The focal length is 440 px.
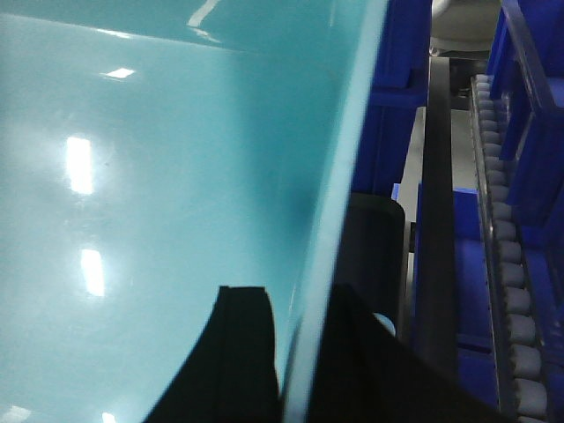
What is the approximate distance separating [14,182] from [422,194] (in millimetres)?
435

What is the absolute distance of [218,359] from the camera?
3.14 inches

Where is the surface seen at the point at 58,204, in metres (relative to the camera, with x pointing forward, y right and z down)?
(0.194, -0.099, 0.003)

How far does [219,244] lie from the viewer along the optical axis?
7.61 inches

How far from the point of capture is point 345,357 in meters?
0.082

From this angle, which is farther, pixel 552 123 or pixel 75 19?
pixel 552 123

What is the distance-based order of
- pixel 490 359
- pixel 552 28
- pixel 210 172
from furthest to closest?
1. pixel 552 28
2. pixel 490 359
3. pixel 210 172

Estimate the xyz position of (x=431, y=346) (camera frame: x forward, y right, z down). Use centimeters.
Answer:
(39.1, 13.2, 13.2)

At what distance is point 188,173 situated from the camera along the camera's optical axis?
0.202 meters

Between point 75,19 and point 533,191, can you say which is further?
point 533,191

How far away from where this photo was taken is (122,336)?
0.592 feet

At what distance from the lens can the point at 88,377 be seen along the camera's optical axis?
0.178 metres

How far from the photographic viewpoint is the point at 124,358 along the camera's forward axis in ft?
0.588

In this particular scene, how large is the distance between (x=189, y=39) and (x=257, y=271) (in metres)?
0.114

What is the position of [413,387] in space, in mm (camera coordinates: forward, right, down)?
(69, 20, 30)

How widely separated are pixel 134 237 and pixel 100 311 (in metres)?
0.033

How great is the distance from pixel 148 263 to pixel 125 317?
0.023 meters

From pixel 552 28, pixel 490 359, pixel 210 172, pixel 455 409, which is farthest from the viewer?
pixel 552 28

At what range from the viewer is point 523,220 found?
0.539m

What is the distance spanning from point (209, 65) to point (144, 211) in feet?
0.248

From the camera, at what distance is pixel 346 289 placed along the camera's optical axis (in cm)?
10.4

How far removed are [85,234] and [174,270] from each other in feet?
0.136

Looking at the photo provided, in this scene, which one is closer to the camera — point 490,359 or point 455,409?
point 455,409
